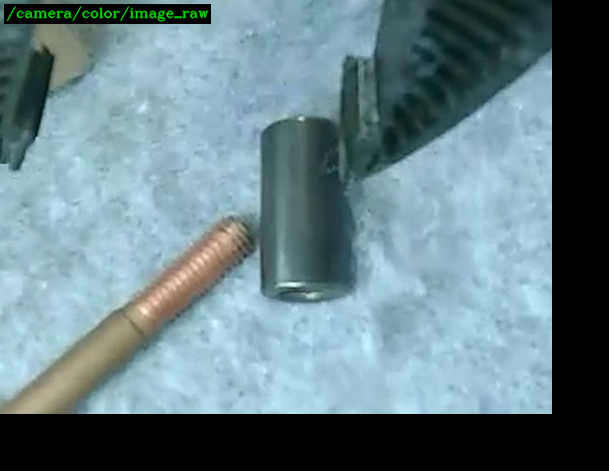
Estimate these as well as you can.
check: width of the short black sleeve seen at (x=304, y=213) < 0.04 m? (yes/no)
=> Yes
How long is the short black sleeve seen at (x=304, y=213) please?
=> Roughly 0.037 m at its longest.
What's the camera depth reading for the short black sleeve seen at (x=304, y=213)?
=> The depth is 0.147 m.
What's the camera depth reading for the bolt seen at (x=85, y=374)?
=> Estimated at 0.152 m.
